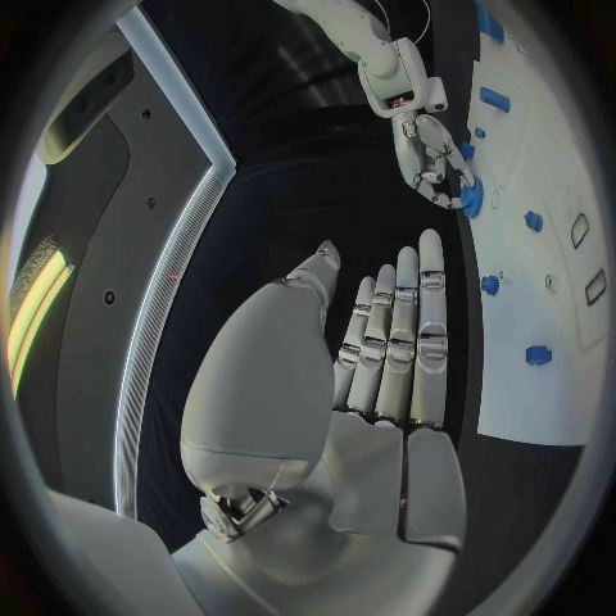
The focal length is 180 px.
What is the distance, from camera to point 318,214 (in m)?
0.808

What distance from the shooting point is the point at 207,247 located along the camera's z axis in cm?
111.6

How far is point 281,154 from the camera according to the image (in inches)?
42.81

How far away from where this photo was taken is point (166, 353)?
3.230 ft

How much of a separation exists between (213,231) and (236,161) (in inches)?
25.66

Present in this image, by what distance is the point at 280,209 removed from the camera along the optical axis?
918 millimetres

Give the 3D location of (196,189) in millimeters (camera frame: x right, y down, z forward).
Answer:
(-946, -788, 1117)

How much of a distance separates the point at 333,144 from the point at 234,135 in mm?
888

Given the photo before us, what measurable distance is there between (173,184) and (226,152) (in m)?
0.520

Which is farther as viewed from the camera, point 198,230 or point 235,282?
point 198,230

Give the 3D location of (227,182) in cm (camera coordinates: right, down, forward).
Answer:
(-76.5, -91.8, 131.8)

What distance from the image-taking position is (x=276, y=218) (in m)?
0.910

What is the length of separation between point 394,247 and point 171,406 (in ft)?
4.781

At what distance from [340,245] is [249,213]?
2.195 feet

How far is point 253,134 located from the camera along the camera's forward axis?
109.1cm

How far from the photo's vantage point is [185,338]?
943 millimetres

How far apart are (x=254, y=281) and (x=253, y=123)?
1.081 metres

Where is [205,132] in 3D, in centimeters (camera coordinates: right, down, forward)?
(-88.8, -118.2, 100.4)

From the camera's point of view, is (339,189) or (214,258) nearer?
(339,189)

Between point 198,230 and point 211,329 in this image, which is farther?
point 198,230

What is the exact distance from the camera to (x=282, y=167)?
3.388ft
